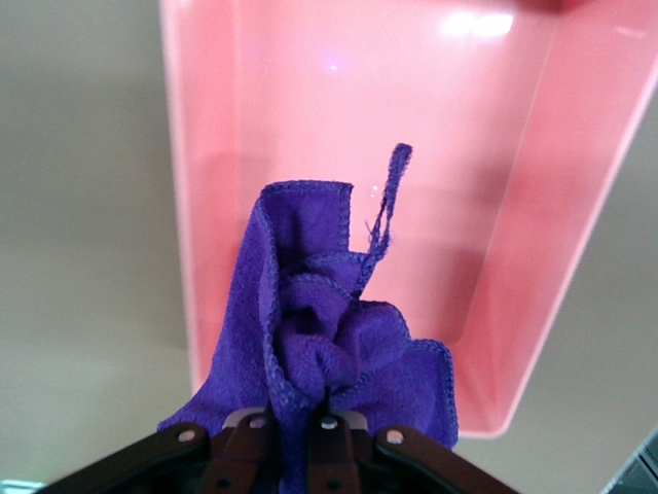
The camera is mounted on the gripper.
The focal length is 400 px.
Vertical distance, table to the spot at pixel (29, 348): 0.0 centimetres
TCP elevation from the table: 20.2 centimetres
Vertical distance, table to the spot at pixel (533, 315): 8.1 centimetres
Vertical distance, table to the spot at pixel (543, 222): 5.6 centimetres
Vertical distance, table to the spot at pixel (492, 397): 7.7 centimetres
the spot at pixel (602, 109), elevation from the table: 7.3 centimetres
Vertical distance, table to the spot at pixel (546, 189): 4.6 centimetres
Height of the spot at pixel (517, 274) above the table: 4.8 centimetres
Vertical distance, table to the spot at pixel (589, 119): 6.5 centimetres
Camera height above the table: 32.2 centimetres
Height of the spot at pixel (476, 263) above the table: 0.0 centimetres
